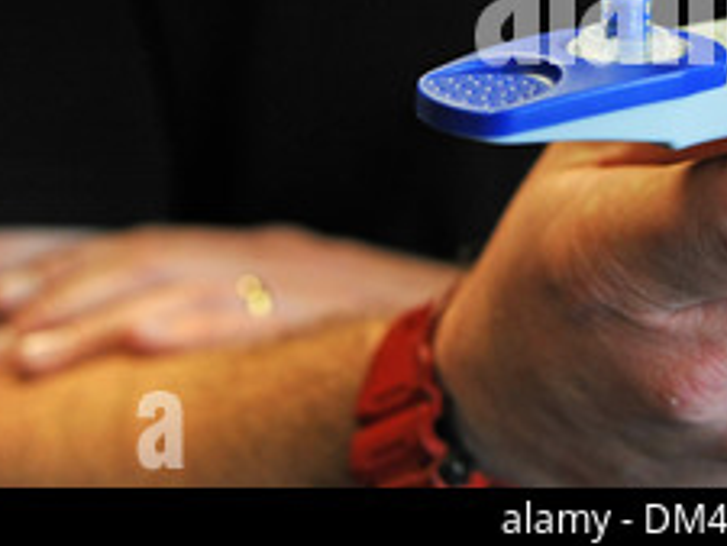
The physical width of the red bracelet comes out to 0.024 metres.
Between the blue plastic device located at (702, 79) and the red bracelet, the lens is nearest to the blue plastic device.
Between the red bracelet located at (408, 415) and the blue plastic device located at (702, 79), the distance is 0.171 metres.
